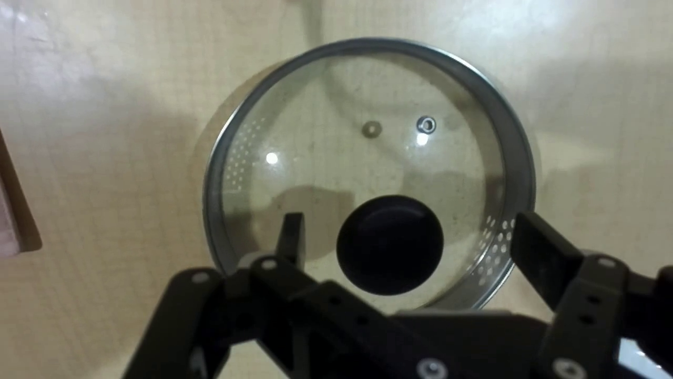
[INFO] the surface at <514, 201> camera range: 0.27 metres
[INFO] the surface at <469, 216> z-depth: 0.28 metres
[INFO] distance the surface at <168, 201> to the surface at <484, 319>: 0.22 metres
[INFO] depth to the surface at <484, 319>: 0.09 metres
[INFO] viewer distance to the surface at <43, 334>: 0.28 metres
[INFO] the surface at <521, 236> depth from viewpoint: 0.15 metres
